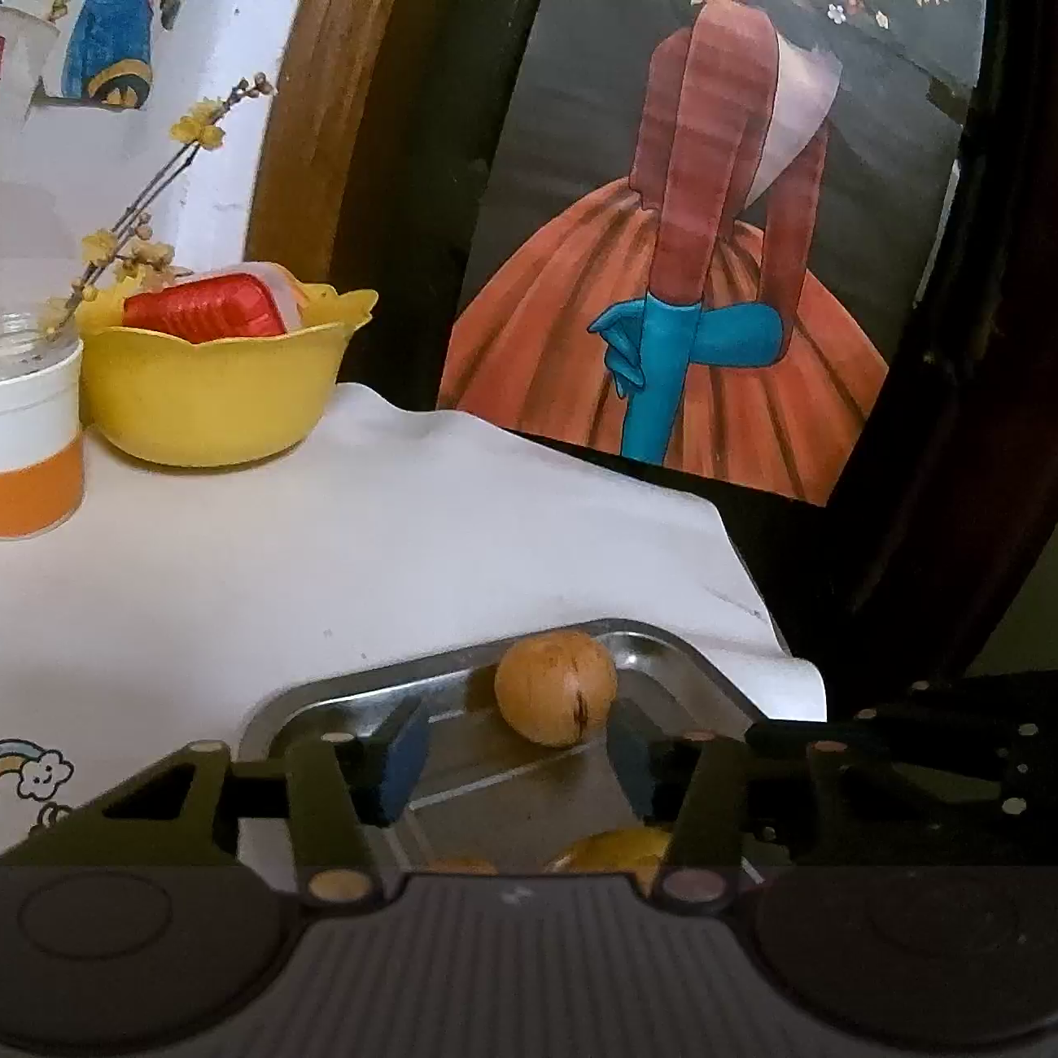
Prompt: Do you know how wide the striped round fruit at pixel (555, 688) is? No need to be exact.
Response: 4 cm.

Prompt: What's the range from the camera to the striped round fruit at pixel (555, 688)? No need to be exact.
Response: 21 cm.

